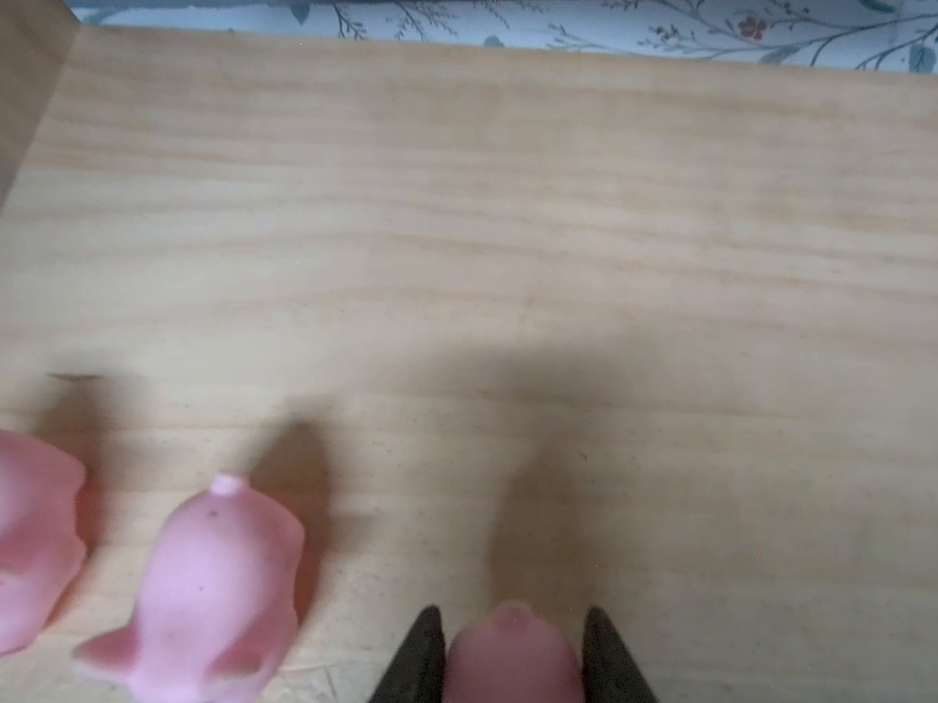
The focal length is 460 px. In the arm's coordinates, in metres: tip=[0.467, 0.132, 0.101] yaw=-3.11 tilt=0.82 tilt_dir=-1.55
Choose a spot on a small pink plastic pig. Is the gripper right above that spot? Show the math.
Small pink plastic pig: at (199, 648)
Spot straight below the gripper: (509, 631)
Error right in the image: about -0.060 m
Error up in the image: about -0.002 m
Image right, in the arm's axes = (cos(yaw), sin(yaw)) = (cos(-3.11), sin(-3.11)) = (-1.000, -0.032)
Image up, in the arm's axes = (-sin(yaw), cos(yaw)) = (0.032, -1.000)
Move = error right * image right + error up * image up = -0.060 * (-1.000, -0.032) + (-0.002) * (0.032, -1.000) = (0.060, 0.004) m
Goal = tip + move = (0.467, 0.132) + (0.060, 0.004) = (0.527, 0.136) m
Distance to move = sqrt(0.060^2 + 0.004^2) = 0.060 m
Lined up (within 0.02 m)? 0.060 >= 0.02, so no
